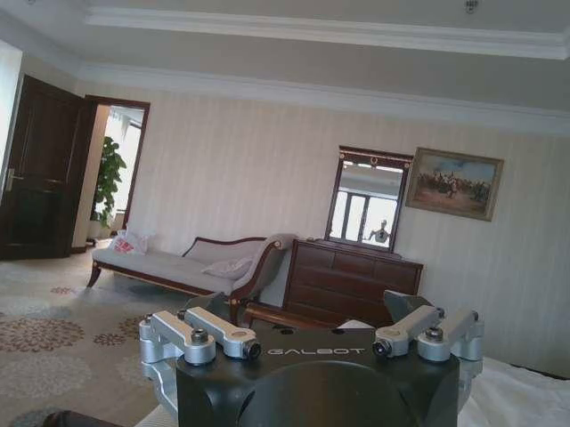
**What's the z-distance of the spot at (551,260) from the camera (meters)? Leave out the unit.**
3.124

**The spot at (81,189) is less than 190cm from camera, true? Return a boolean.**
false

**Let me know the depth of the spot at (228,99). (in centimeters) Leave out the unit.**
380.8

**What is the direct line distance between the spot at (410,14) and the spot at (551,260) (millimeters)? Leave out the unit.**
2460

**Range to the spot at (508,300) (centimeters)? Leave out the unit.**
318.3

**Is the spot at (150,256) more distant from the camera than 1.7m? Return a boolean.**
true

